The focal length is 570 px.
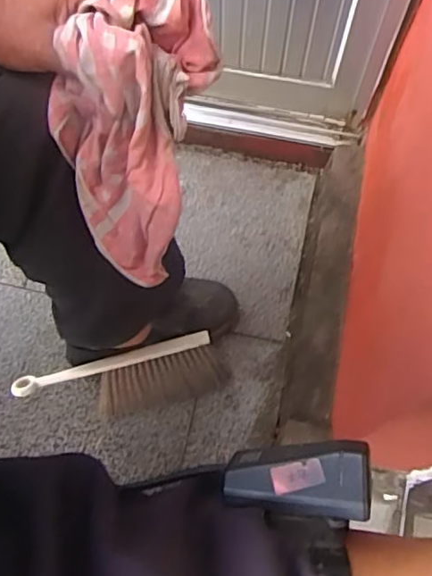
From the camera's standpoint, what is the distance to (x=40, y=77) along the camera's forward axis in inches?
17.47

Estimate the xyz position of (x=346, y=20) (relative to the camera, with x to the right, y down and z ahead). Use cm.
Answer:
(17.8, -36.3, 77.9)

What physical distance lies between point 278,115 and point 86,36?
0.578 metres

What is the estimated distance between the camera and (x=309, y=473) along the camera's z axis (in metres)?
0.270

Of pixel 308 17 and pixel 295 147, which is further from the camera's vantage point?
pixel 295 147

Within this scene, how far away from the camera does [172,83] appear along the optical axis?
419 mm

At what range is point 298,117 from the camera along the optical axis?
0.916 meters

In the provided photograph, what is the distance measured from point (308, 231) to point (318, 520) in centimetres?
70.3

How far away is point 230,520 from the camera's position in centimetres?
26.9

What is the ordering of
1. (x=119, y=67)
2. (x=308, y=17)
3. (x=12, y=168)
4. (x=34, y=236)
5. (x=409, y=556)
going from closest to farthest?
(x=409, y=556), (x=119, y=67), (x=12, y=168), (x=34, y=236), (x=308, y=17)

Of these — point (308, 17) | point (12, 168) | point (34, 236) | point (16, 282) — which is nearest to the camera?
point (12, 168)

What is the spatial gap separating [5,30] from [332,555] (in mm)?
396

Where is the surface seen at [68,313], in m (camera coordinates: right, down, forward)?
(-0.179, 0.030, 0.693)

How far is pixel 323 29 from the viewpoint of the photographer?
0.800 m

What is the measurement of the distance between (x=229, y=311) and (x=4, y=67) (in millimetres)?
494

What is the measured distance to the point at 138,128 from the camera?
40.8cm

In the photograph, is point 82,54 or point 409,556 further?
point 82,54

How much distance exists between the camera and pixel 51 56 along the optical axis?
418mm

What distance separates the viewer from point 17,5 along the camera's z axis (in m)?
0.409

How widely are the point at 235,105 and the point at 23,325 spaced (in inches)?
18.95

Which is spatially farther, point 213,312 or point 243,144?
point 243,144

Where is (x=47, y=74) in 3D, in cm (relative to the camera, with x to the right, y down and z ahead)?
(-13.1, -16.6, 44.3)

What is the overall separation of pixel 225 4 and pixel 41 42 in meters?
0.479
